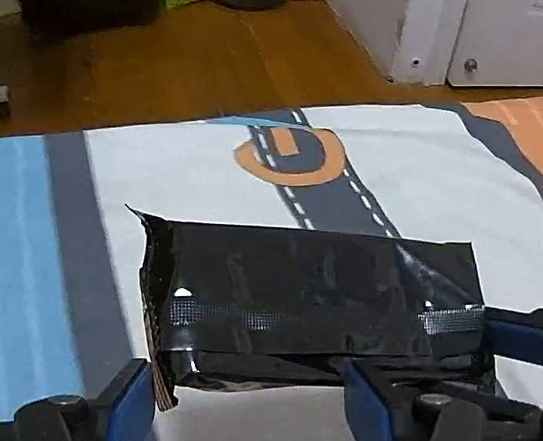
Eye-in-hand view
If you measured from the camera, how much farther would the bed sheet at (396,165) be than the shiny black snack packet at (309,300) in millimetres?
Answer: About 282 mm.
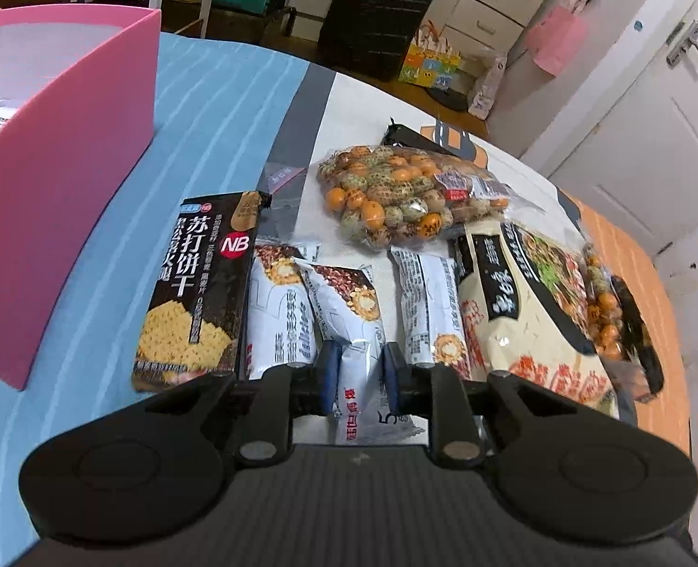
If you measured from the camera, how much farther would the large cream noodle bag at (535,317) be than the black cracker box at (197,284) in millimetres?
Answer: About 28 mm.
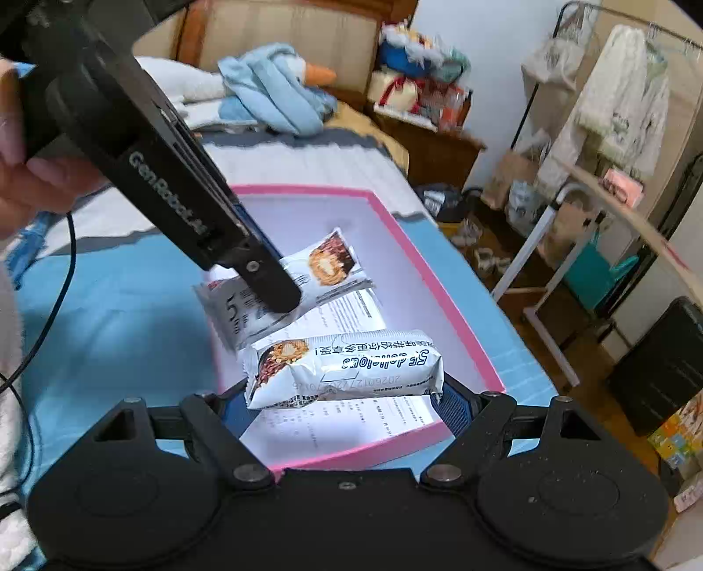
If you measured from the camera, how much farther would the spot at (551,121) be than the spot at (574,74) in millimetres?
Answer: About 396 mm.
